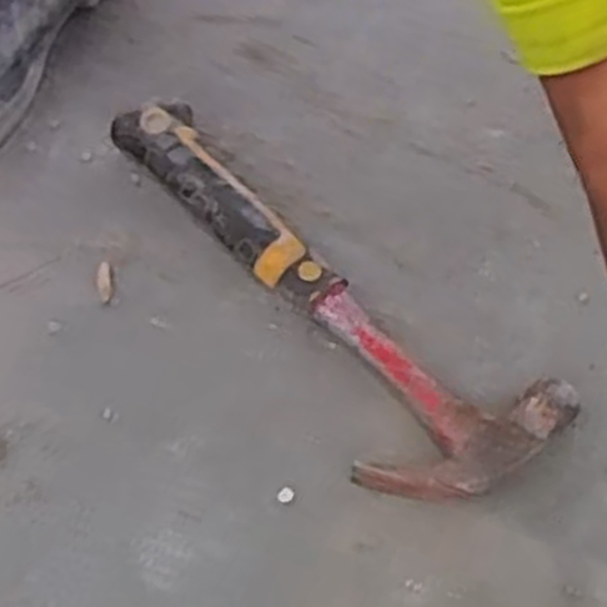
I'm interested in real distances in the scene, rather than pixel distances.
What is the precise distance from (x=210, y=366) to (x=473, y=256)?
147 mm

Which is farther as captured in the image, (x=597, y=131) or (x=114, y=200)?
(x=114, y=200)

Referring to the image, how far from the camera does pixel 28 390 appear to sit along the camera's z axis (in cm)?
47.7

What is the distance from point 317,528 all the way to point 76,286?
7.11 inches

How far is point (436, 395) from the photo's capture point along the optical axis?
456mm

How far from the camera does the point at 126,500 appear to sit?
447mm

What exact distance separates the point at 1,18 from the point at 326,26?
0.615 feet

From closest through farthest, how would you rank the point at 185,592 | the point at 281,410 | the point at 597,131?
the point at 597,131
the point at 185,592
the point at 281,410

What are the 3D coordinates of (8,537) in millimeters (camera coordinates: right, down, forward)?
(-134, 106, 439)

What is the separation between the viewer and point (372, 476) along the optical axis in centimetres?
43.8

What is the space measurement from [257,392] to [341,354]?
4.5 cm

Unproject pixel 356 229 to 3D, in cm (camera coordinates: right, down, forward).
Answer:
(2.8, -3.9, 52.9)

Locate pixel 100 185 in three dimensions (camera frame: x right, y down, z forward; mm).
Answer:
(-112, -65, 546)

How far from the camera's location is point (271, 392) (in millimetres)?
477

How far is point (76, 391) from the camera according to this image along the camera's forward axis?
18.78 inches

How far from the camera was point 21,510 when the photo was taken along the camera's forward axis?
44.5 centimetres

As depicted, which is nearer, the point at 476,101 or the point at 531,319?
the point at 531,319

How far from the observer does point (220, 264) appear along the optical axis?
516 millimetres

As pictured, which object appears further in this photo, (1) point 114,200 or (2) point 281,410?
(1) point 114,200

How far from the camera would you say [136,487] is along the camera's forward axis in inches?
17.73

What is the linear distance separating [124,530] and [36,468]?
5.3 centimetres

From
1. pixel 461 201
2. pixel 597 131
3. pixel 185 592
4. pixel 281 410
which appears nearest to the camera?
pixel 597 131

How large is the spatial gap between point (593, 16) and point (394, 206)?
11.50 inches
